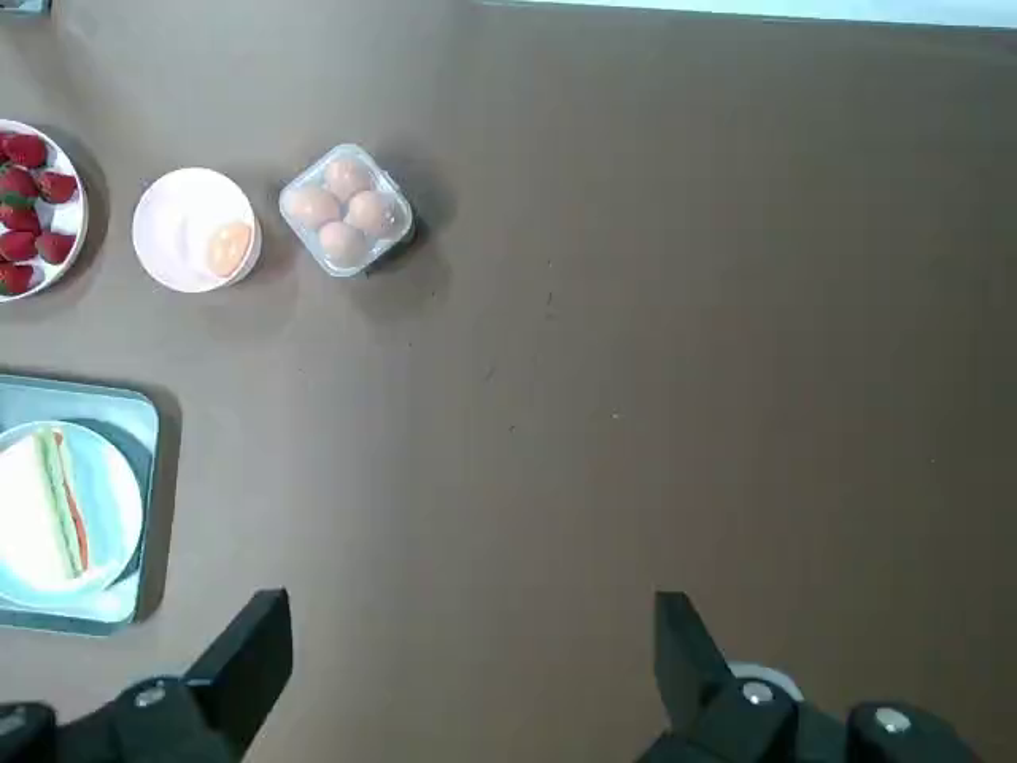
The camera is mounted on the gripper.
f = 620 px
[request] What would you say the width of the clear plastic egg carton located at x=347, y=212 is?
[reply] 0.102 m.
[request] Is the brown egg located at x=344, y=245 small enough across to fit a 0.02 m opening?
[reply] No.
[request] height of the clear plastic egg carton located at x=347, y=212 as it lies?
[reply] 0.056 m.
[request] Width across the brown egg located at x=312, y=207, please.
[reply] 0.040 m.
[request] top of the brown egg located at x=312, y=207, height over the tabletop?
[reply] 0.056 m.
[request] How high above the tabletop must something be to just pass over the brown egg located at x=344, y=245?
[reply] 0.051 m.
